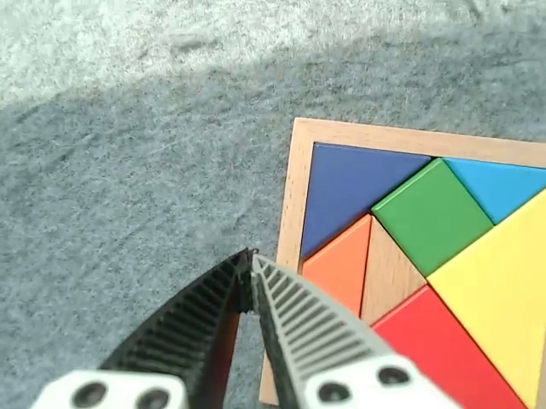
- Depth of the orange triangle seen at [341, 276] from the viewer? A rough figure will do.
- Its depth is about 159 mm.
- Grasp planning: width of the green square? A rough figure will do.
- I'd estimate 34 mm.
- Measure how far the big yellow triangle seen at [495, 290] and the red triangle seen at [444, 349] are from each other. A rough figure will do.
- About 31 mm.
